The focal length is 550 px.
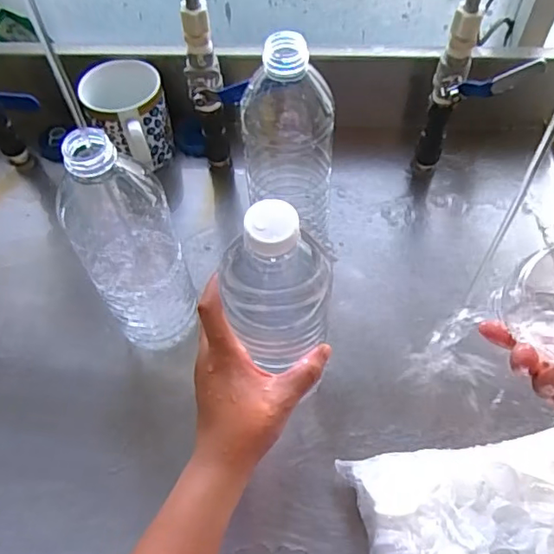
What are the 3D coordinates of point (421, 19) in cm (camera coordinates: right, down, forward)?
(17.5, -31.0, 66.4)

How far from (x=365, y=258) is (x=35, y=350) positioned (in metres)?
0.354

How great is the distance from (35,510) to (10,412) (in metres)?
0.094

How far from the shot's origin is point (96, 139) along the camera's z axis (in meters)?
0.355

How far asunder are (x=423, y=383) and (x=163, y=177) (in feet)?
1.274

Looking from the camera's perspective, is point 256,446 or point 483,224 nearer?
point 256,446

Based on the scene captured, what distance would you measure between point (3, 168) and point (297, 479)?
50.2 centimetres

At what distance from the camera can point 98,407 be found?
1.711 feet

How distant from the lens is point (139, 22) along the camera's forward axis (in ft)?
2.261

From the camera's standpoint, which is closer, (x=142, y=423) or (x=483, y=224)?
(x=142, y=423)

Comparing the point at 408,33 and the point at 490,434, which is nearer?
the point at 490,434

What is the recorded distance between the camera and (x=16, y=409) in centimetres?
51.6

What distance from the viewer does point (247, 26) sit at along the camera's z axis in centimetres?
68.8

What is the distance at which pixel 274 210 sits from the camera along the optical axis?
31.0 cm

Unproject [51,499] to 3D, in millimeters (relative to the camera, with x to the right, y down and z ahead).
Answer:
(-197, 194, 480)

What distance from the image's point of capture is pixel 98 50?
0.642 metres

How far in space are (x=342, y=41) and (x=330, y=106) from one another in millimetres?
314

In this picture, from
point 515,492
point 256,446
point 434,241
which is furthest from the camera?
point 434,241

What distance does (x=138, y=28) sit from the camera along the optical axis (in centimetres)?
69.5

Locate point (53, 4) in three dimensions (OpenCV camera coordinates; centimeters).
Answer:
(-27.4, -33.4, 67.5)

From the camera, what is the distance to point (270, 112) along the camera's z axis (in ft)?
1.418

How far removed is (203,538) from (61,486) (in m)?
0.199

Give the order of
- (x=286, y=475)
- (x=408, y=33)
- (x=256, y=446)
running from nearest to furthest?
1. (x=256, y=446)
2. (x=286, y=475)
3. (x=408, y=33)
